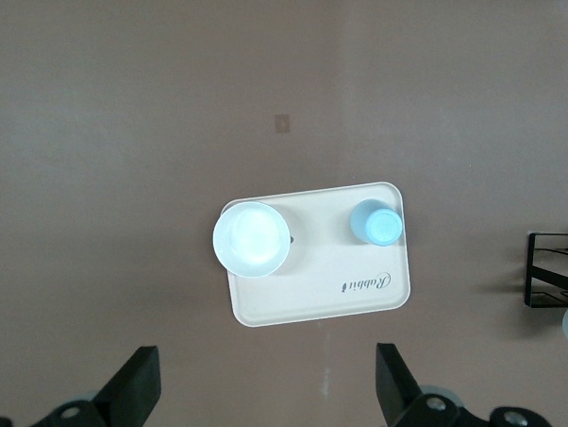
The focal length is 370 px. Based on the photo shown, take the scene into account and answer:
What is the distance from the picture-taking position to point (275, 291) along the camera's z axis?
62.8cm

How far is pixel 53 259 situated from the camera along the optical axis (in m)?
0.625

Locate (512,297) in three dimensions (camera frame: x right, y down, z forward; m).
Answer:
(0.403, 0.147, 0.629)

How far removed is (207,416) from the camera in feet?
2.130

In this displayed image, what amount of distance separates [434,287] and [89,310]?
59.8 cm

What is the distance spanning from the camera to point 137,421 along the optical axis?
13.1 cm

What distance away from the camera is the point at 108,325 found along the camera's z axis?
2.085 feet

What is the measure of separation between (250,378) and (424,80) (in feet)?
1.929

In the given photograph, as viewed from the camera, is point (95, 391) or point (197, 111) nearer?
point (197, 111)

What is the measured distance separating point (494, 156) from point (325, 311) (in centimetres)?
39.1

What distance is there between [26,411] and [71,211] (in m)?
0.364

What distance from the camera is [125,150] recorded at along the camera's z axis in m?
0.608

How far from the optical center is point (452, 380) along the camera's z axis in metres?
0.643

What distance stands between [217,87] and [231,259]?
0.280 metres

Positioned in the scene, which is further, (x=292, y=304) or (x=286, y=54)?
(x=292, y=304)

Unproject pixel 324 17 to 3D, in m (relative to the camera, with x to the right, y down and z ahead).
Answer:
(0.065, -0.316, 0.586)

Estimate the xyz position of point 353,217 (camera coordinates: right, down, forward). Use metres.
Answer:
(0.113, 0.007, 0.594)

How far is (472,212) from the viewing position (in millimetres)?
616

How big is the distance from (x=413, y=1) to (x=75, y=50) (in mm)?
552

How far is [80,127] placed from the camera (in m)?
0.604
